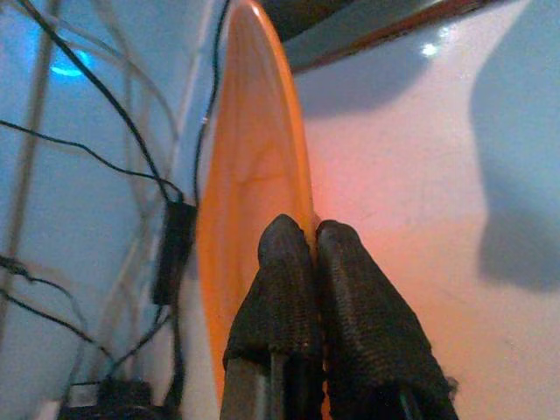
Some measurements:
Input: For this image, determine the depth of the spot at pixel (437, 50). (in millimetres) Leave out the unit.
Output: 133
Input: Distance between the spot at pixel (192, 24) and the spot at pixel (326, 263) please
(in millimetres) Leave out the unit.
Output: 460
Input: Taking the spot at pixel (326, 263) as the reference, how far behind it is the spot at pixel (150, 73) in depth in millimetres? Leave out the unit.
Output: 357
